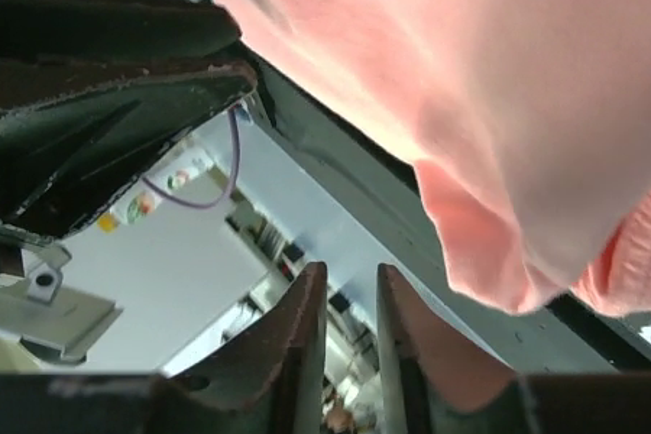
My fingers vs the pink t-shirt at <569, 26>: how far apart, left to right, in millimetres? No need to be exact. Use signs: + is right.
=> +37
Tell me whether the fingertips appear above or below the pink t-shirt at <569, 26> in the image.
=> below
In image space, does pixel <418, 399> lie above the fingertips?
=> no
